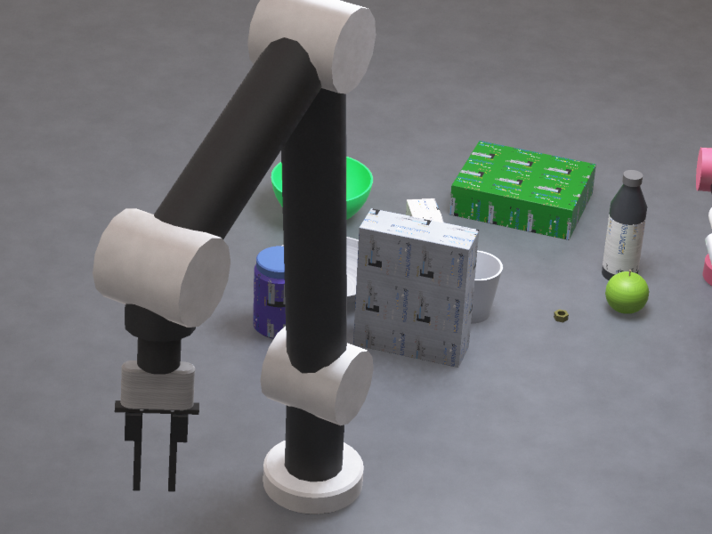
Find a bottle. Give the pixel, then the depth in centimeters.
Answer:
(625, 227), 308.0 centimeters

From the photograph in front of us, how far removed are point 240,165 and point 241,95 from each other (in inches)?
3.47

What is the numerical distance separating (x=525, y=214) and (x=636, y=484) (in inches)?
25.96

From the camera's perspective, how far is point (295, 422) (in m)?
2.591

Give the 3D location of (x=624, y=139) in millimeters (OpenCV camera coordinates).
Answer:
(474, -225, 3535)

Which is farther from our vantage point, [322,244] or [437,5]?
[437,5]

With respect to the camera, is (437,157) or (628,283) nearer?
(628,283)

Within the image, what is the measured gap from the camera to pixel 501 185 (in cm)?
326.4

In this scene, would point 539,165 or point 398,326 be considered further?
point 539,165

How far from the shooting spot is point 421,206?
322.8 cm

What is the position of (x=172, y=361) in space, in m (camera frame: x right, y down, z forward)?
(-0.201, 0.103, 2.186)

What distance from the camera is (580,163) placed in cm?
333.7

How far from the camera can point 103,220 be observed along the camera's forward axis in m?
3.229

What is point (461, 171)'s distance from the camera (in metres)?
3.298

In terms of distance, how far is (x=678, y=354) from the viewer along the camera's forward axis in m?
2.977

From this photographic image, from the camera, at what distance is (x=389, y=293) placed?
289.4 cm

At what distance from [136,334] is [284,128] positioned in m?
0.281

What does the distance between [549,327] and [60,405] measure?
745 mm
